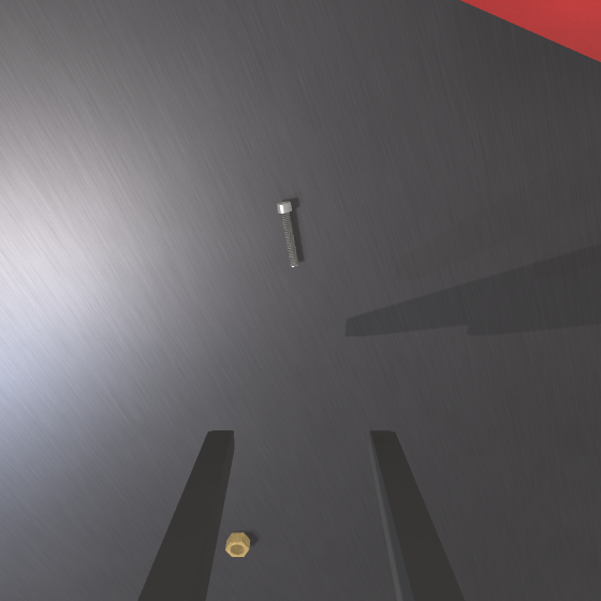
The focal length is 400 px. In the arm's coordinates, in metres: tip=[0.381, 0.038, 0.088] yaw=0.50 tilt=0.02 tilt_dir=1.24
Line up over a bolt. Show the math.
Bolt: at (288, 231)
Spot straight below the gripper: (299, 350)
Error right in the picture ≈ -0.004 m
Error up in the picture ≈ 0.047 m
Picture right, in the arm's axes = (cos(yaw), sin(yaw)) = (cos(0.50), sin(0.50)) = (0.878, 0.479)
Picture up, in the arm's axes = (-sin(yaw), cos(yaw)) = (-0.479, 0.878)
Move = error right × picture right + error up × picture up = -0.004 × (0.878, 0.479) + 0.047 × (-0.479, 0.878) = (-0.026, 0.039) m
Goal = tip + move = (0.381, 0.038) + (-0.026, 0.039) = (0.355, 0.077) m
Length of the move = √((-0.026)² + 0.039²) = 0.047 m
Lined up already (within 0.02 m)? 0.047 ≥ 0.02, so no
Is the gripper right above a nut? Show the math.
Nut: at (237, 544)
Spot straight below the gripper: (299, 350)
Error right in the picture ≈ -0.029 m
Error up in the picture ≈ -0.104 m
Picture right, in the arm's axes = (cos(yaw), sin(yaw)) = (cos(0.50), sin(0.50)) = (0.878, 0.479)
Picture up, in the arm's axes = (-sin(yaw), cos(yaw)) = (-0.479, 0.878)
Move = error right × picture right + error up × picture up = -0.029 × (0.878, 0.479) + (-0.104) × (-0.479, 0.878) = (0.024, -0.105) m
Goal = tip + move = (0.381, 0.038) + (0.024, -0.105) = (0.405, -0.067) m
Length of the move = √(0.024² + (-0.105)²) = 0.108 m
Lined up (within 0.02 m)? 0.108 ≥ 0.02, so no
